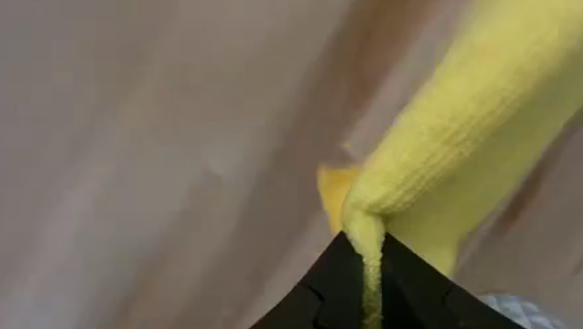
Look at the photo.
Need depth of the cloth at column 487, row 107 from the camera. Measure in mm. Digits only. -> 100
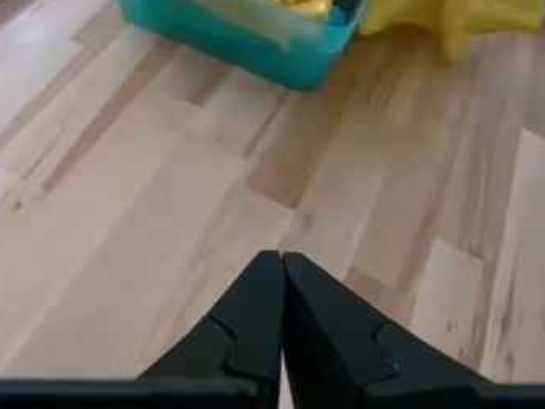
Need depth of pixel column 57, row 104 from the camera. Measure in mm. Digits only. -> 339
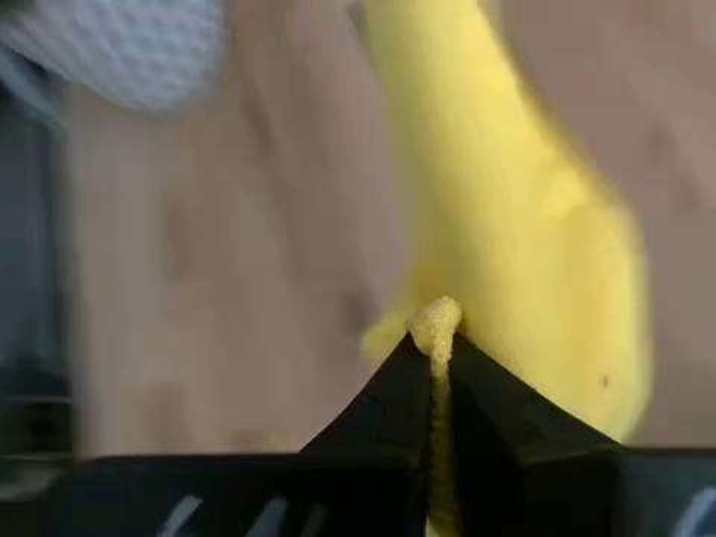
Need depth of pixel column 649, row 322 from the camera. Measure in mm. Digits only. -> 221
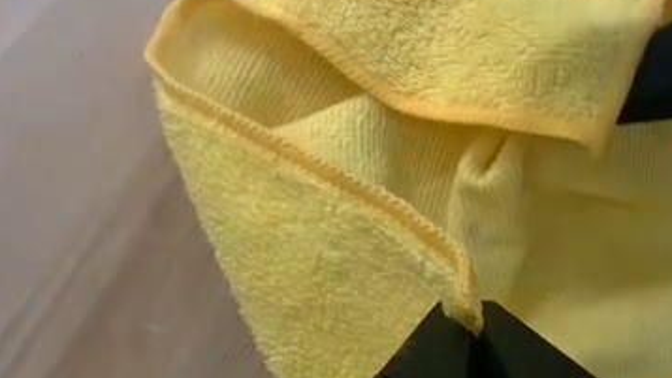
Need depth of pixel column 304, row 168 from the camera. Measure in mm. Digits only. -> 144
